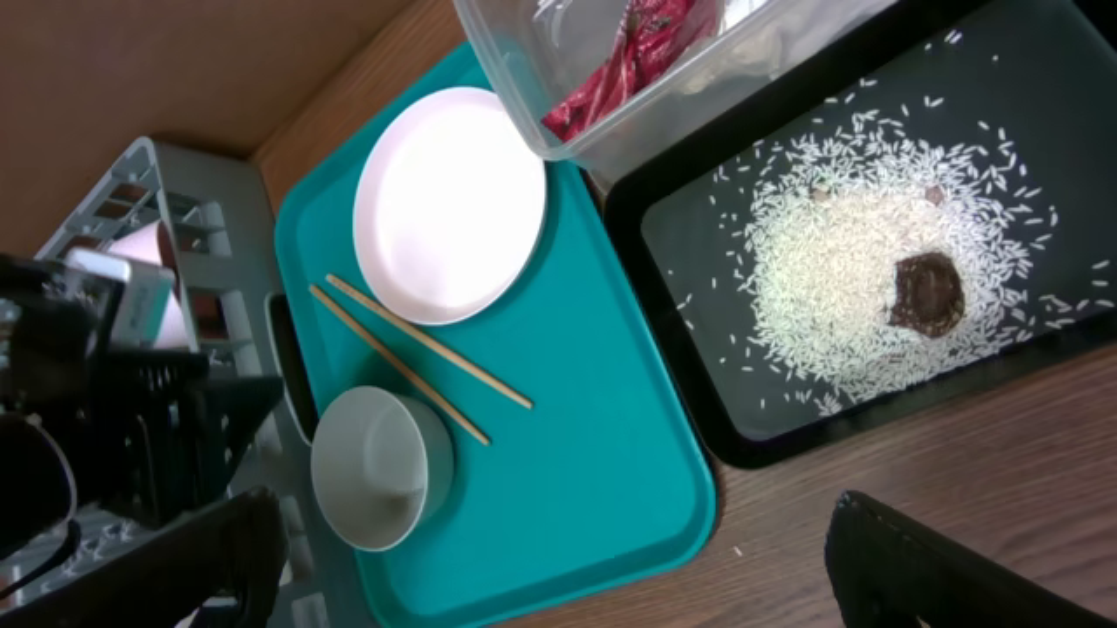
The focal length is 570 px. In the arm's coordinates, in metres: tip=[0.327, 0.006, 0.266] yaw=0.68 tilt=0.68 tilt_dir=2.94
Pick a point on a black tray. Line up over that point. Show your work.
Black tray: at (1041, 93)
Spot straight below the gripper: (763, 405)
Gap right in the picture: about 0.136 m
Gap up in the picture: about 0.162 m
Picture right, in the arm's axes = (cos(yaw), sin(yaw)) = (cos(0.68), sin(0.68)) = (0.778, 0.629)
Picture up, in the arm's axes = (-sin(yaw), cos(yaw)) = (-0.629, 0.778)
Move = gap right * picture right + gap up * picture up = 0.136 * (0.778, 0.629) + 0.162 * (-0.629, 0.778) = (0.004, 0.212) m
Target = tip + move = (0.327, 0.006) + (0.004, 0.212) = (0.331, 0.218) m
Length of the move = sqrt(0.004^2 + 0.212^2) = 0.212 m
Lined up before the move (within 0.02 m)? 0.212 >= 0.02, so no
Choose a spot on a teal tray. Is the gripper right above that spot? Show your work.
Teal tray: at (576, 515)
Spot straight below the gripper: (763, 405)
Gap right in the picture: about -0.122 m
Gap up in the picture: about -0.081 m
Picture right, in the arm's axes = (cos(yaw), sin(yaw)) = (cos(0.68), sin(0.68)) = (0.778, 0.629)
Picture up, in the arm's axes = (-sin(yaw), cos(yaw)) = (-0.629, 0.778)
Move = gap right * picture right + gap up * picture up = -0.122 * (0.778, 0.629) + (-0.081) * (-0.629, 0.778) = (-0.044, -0.140) m
Target = tip + move = (0.327, 0.006) + (-0.044, -0.140) = (0.283, -0.134) m
Length of the move = sqrt((-0.044)^2 + (-0.140)^2) = 0.147 m
Lined up (within 0.02 m)? 0.147 >= 0.02, so no
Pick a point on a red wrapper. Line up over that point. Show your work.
Red wrapper: at (646, 60)
Spot straight below the gripper: (763, 405)
Gap right in the picture: about -0.051 m
Gap up in the picture: about 0.196 m
Picture right, in the arm's axes = (cos(yaw), sin(yaw)) = (cos(0.68), sin(0.68)) = (0.778, 0.629)
Picture up, in the arm's axes = (-sin(yaw), cos(yaw)) = (-0.629, 0.778)
Move = gap right * picture right + gap up * picture up = -0.051 * (0.778, 0.629) + 0.196 * (-0.629, 0.778) = (-0.163, 0.120) m
Target = tip + move = (0.327, 0.006) + (-0.163, 0.120) = (0.164, 0.126) m
Length of the move = sqrt((-0.163)^2 + 0.120^2) = 0.202 m
Lined up before the move (within 0.02 m)? 0.202 >= 0.02, so no
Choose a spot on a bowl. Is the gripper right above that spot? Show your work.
Bowl: at (381, 450)
Spot straight below the gripper: (763, 405)
Gap right in the picture: about -0.300 m
Gap up in the picture: about -0.052 m
Picture right, in the arm's axes = (cos(yaw), sin(yaw)) = (cos(0.68), sin(0.68)) = (0.778, 0.629)
Picture up, in the arm's axes = (-sin(yaw), cos(yaw)) = (-0.629, 0.778)
Move = gap right * picture right + gap up * picture up = -0.300 * (0.778, 0.629) + (-0.052) * (-0.629, 0.778) = (-0.201, -0.229) m
Target = tip + move = (0.327, 0.006) + (-0.201, -0.229) = (0.126, -0.223) m
Length of the move = sqrt((-0.201)^2 + (-0.229)^2) = 0.305 m
Lined up (within 0.02 m)? 0.305 >= 0.02, so no
